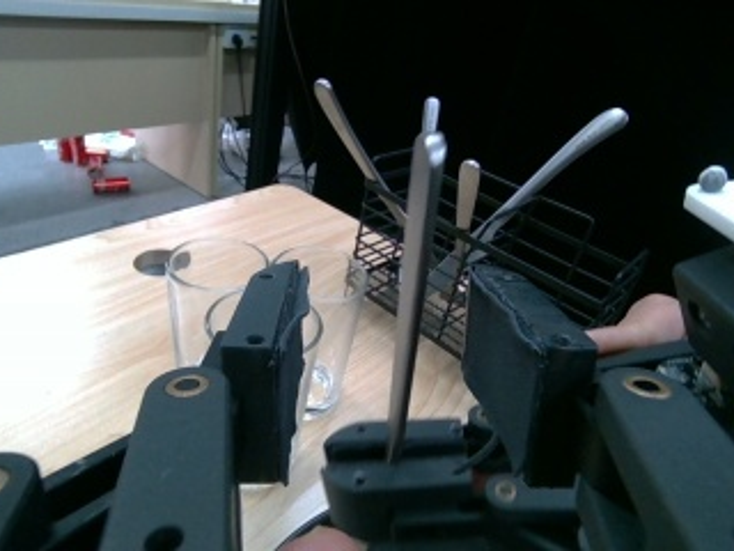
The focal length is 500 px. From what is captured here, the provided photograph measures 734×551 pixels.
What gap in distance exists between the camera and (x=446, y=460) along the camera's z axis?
132 mm

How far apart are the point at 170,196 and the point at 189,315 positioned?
6.227 feet

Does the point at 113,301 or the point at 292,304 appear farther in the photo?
the point at 113,301

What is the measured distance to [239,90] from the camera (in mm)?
1931

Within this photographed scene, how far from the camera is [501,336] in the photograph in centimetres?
8.7

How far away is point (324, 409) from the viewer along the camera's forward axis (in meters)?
0.359

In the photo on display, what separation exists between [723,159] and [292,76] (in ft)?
3.663

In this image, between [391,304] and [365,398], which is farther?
[391,304]

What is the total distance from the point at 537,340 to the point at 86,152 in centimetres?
244.6

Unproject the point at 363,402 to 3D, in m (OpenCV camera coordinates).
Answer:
(-0.003, 0.097, 0.381)

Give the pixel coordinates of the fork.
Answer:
(411, 285)

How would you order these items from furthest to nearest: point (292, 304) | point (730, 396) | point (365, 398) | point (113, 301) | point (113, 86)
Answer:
point (113, 86)
point (113, 301)
point (365, 398)
point (730, 396)
point (292, 304)

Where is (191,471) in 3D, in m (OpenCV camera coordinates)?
(-0.019, 0.021, 0.053)

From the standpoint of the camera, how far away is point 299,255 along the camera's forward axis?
0.339 m

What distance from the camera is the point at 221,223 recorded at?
567 mm

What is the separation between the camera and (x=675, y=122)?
0.981 m

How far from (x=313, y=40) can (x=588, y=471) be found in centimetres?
153.0

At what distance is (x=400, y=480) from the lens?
12.8 cm
